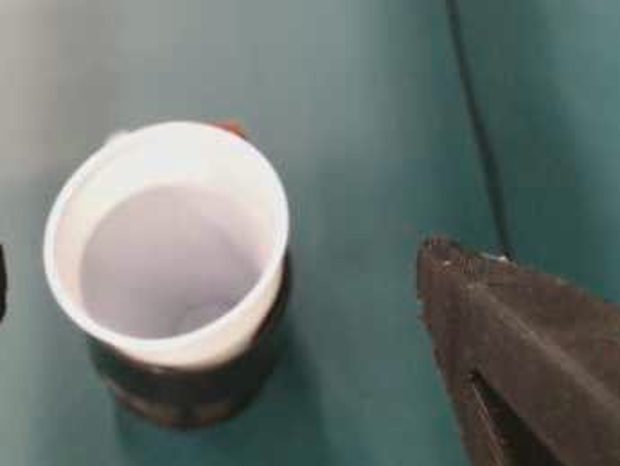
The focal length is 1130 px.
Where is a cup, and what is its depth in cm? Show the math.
Location: (168, 229)
Endpoints: (166, 123), (166, 423)
Size in pixels = 423 - 123 = 300 px
Real size ≈ 10.7 cm
Distance = focal length * real size / size in pixels = 1130 * 10.7 / 300 = 40.3 cm
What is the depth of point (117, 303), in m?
0.391
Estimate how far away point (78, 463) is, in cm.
40.5
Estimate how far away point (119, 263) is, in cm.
39.1
